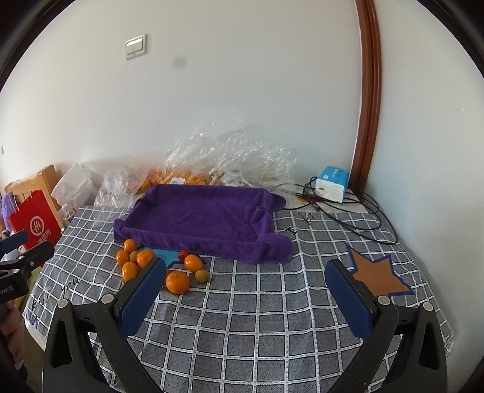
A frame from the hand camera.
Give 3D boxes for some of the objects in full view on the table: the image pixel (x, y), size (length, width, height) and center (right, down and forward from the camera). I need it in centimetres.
1. orange fruit: [193, 263], [3.0, 2.4, 2.3], [-8.7, 12.2, 31.1] cm

